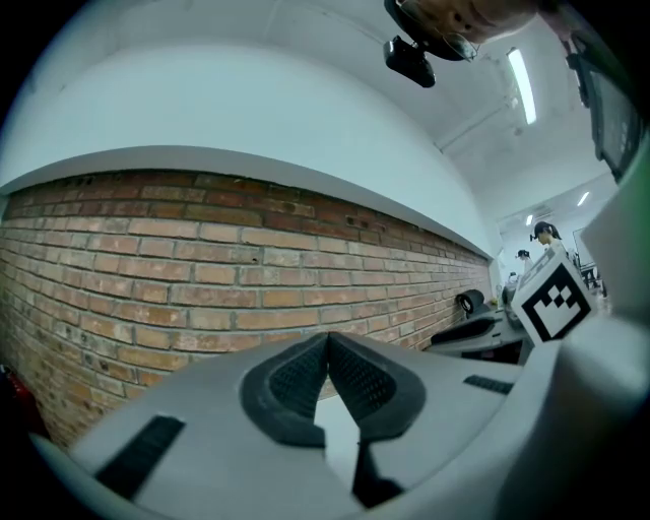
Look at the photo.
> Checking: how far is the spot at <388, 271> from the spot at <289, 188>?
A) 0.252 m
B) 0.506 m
B
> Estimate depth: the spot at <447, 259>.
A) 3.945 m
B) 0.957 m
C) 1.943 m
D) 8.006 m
B
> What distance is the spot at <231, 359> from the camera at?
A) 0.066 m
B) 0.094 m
A
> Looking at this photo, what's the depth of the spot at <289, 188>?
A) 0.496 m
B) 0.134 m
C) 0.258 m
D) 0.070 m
A
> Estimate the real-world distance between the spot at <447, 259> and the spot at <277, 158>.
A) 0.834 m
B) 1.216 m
B
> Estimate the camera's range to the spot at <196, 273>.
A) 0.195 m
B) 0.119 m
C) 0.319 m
C
